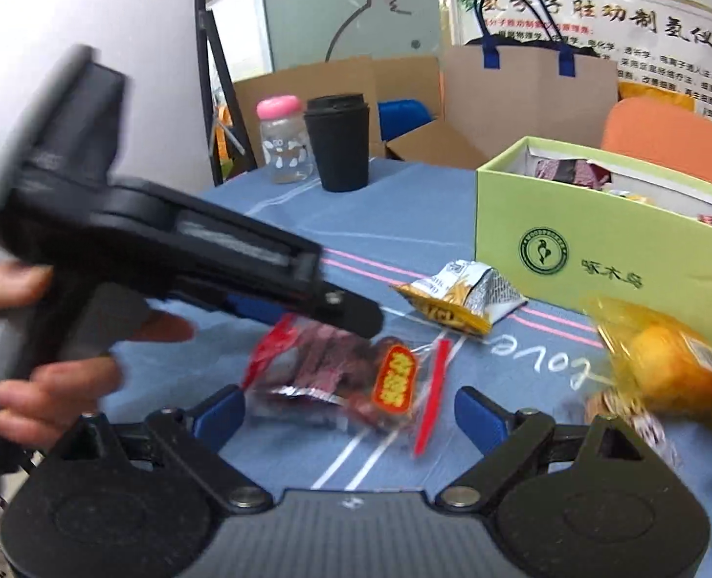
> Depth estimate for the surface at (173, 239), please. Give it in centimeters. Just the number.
10.9
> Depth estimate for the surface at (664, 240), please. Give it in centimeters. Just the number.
16.2
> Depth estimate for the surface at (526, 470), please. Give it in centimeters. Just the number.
6.7
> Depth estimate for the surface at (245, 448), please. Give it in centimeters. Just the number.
17.3
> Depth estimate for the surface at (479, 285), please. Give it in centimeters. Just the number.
21.6
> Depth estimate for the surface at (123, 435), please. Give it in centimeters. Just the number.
7.2
